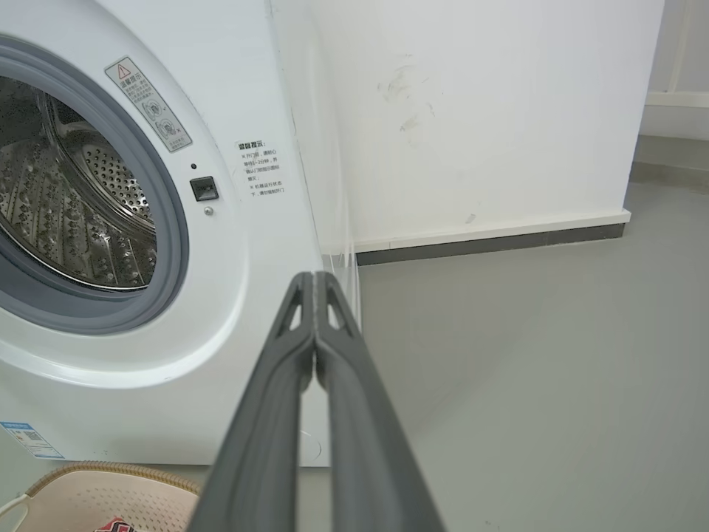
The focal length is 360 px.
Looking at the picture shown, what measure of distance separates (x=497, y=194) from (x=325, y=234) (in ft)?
2.269

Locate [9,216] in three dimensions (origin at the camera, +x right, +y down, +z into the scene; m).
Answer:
(-0.530, -0.077, 0.492)

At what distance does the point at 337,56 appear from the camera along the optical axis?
77.9 centimetres

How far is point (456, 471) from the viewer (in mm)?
561

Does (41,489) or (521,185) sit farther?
(521,185)

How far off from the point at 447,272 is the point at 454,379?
0.344 meters

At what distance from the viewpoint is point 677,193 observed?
1.145m

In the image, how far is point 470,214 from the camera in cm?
97.6

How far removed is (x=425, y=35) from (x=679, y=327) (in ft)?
2.455

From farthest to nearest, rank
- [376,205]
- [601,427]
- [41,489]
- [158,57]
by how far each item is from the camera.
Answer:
1. [376,205]
2. [601,427]
3. [41,489]
4. [158,57]

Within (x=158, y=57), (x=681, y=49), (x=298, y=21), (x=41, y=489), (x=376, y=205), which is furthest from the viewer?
(x=681, y=49)

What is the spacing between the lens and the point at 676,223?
3.337 feet

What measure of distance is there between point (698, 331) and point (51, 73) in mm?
1023

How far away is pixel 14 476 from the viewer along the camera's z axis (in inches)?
23.86

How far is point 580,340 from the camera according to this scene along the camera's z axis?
29.06 inches

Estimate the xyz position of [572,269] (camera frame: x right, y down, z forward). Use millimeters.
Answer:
(508, 6, 921)

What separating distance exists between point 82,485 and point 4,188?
457 millimetres

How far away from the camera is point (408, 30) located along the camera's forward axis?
761 millimetres

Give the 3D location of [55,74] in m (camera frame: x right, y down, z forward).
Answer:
(-0.249, -0.161, 0.269)

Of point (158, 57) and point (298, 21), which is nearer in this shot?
point (158, 57)

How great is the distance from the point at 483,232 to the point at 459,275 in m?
0.134

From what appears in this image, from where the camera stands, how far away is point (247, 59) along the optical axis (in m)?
0.255

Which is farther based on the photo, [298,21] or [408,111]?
[408,111]
